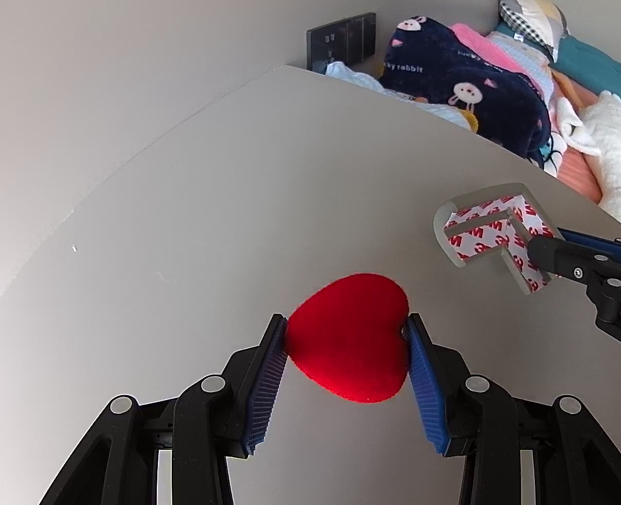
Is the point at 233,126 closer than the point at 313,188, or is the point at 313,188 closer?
the point at 313,188

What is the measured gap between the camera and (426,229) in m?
0.212

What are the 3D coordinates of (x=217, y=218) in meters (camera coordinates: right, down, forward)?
(-0.069, -0.024, 0.226)

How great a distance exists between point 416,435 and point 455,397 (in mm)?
94

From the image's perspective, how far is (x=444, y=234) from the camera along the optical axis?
152 mm

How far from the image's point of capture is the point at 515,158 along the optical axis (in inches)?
10.05

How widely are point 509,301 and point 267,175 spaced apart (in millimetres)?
203

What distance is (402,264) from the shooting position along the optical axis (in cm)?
19.7

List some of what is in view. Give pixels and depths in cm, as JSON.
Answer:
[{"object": "heart", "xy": [350, 337], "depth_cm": 10.2}, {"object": "grey table", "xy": [223, 212], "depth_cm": 22.9}]

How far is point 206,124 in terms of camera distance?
0.297 meters

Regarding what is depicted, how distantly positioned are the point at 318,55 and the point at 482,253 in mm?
390

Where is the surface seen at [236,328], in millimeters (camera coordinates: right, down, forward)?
(-44, 44, 180)

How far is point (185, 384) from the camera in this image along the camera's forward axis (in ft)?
0.530

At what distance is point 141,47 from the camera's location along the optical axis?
8.49 inches

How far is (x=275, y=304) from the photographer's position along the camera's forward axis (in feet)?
0.616

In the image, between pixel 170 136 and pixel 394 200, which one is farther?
pixel 170 136

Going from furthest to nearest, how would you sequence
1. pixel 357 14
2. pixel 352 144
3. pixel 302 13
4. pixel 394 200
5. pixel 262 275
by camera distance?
pixel 357 14 → pixel 302 13 → pixel 352 144 → pixel 394 200 → pixel 262 275

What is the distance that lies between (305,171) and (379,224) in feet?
0.251
